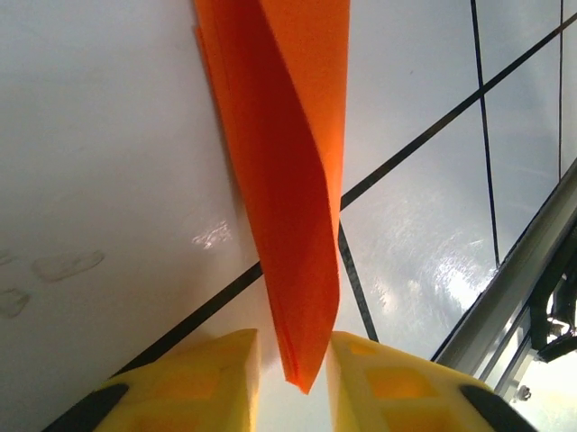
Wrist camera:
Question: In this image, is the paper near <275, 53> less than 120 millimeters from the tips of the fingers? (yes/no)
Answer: yes

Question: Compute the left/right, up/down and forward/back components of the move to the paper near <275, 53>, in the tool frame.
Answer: left: 4 millimeters; up: 70 millimeters; forward: 15 millimeters

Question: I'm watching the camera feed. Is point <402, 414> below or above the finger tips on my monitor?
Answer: below

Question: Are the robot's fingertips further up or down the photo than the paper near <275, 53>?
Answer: down

